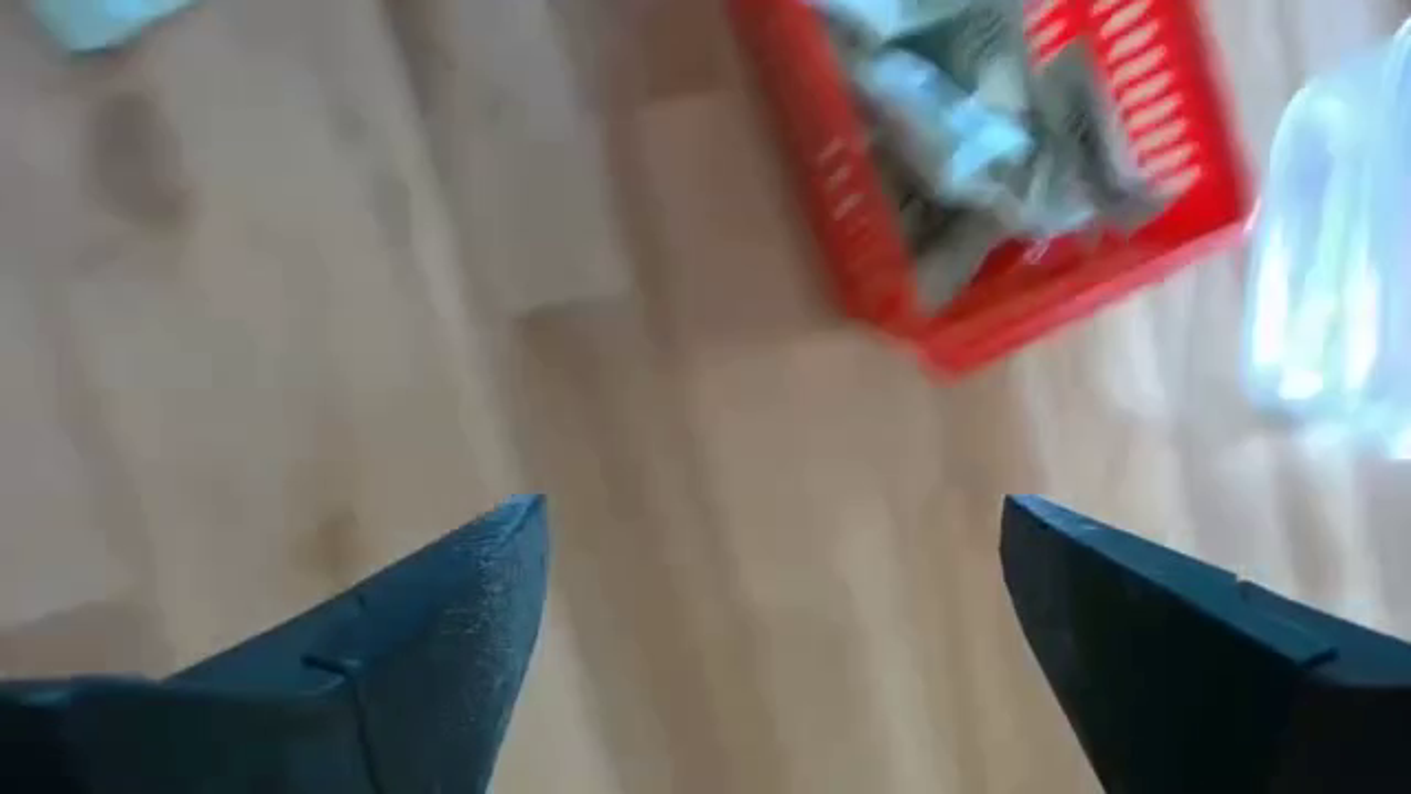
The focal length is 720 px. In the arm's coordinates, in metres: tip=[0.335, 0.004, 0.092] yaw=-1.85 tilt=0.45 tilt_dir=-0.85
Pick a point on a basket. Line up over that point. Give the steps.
Basket: pixel (1037, 290)
Spot straight below the gripper: (660, 468)
Gap right in the image ~ 0.100 m
Gap up in the image ~ 0.051 m
Image right, in the arm's axes = (cos(yaw), sin(yaw)) = (cos(-1.85), sin(-1.85)) = (-0.276, -0.961)
Image up, in the arm's axes = (-sin(yaw), cos(yaw)) = (0.961, -0.276)
Move = gap right * image right + gap up * image up = 0.100 * (-0.276, -0.961) + 0.051 * (0.961, -0.276) = (0.021, -0.110) m
Goal = tip + move = (0.335, 0.004) + (0.021, -0.110) = (0.356, -0.106) m
Distance to move = sqrt(0.021**2 + (-0.110)**2) = 0.112 m
Lined up already (within 0.02 m)? 0.112 >= 0.02, so no
